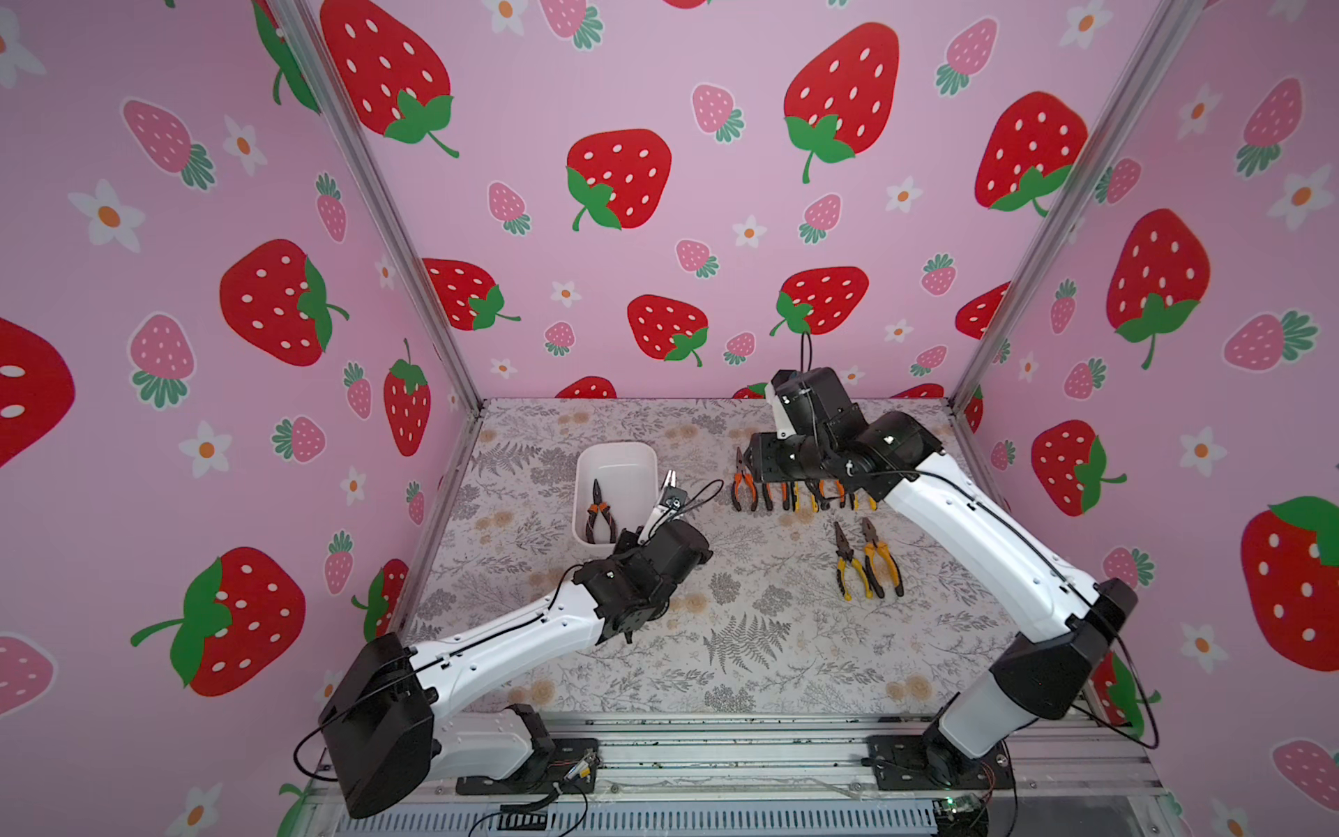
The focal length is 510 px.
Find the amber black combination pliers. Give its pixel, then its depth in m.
(873, 547), 0.973 m
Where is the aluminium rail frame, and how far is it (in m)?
(1072, 779), 0.742 m
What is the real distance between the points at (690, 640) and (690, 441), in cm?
45.0
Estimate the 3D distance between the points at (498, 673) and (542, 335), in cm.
81.8
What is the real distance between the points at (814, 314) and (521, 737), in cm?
92.4
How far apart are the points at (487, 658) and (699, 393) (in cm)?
85.1
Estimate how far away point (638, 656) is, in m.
0.858
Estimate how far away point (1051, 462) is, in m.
0.954
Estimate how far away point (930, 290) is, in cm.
105.1
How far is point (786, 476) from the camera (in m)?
0.660
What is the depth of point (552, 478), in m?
1.094
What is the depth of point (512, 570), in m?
0.958
